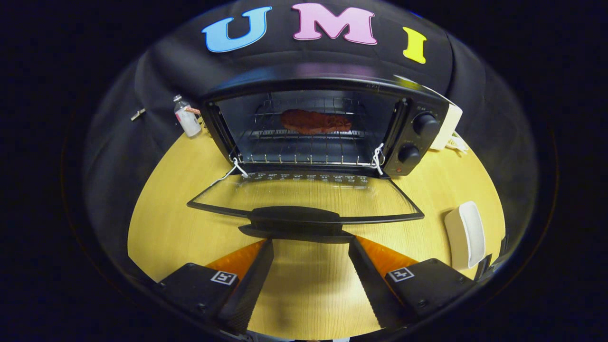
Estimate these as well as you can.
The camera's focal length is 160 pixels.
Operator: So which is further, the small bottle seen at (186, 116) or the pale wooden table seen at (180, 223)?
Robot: the small bottle
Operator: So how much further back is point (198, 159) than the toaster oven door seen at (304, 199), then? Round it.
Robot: approx. 10 centimeters
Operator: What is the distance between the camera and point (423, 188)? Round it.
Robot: approx. 25 centimeters
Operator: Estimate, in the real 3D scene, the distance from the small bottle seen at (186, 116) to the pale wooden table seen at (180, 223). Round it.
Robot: approx. 40 centimeters
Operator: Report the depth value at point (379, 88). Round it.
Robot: approx. 14 centimeters
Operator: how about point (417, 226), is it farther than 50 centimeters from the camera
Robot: no
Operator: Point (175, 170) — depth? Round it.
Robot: approx. 34 centimeters
